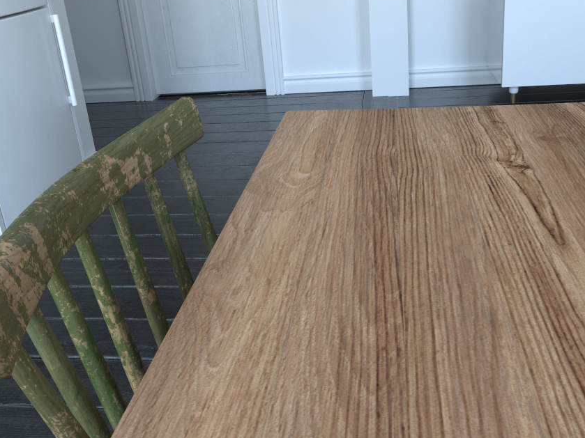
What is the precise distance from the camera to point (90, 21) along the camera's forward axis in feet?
13.1

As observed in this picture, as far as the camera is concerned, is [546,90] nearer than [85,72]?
Yes

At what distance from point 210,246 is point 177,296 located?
1.18m

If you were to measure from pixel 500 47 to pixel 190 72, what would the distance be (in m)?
2.03

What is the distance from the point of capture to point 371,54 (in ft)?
12.0

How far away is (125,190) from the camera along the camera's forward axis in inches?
24.9

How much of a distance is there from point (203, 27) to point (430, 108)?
327cm

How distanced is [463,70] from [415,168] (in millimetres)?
3273

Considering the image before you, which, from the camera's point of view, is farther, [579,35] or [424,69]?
[424,69]

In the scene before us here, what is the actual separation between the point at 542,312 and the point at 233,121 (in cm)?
317

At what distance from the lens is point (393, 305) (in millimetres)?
505

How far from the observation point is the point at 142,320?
1.79 metres

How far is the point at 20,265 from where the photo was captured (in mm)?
432

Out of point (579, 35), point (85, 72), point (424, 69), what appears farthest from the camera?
point (85, 72)

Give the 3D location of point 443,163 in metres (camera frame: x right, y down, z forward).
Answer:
(0.19, -0.07, 0.77)

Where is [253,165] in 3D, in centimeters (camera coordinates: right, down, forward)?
(-18, -25, 287)

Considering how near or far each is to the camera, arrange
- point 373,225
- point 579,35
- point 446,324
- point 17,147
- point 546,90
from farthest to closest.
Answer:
1. point 546,90
2. point 579,35
3. point 17,147
4. point 373,225
5. point 446,324

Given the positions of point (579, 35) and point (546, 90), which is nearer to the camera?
point (579, 35)

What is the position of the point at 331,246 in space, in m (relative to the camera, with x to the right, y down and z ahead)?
(0.04, 0.03, 0.60)

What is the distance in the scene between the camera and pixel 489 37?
3.62 metres

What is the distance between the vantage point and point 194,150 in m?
3.13

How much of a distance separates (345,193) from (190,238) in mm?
1587

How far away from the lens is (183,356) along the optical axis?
465mm
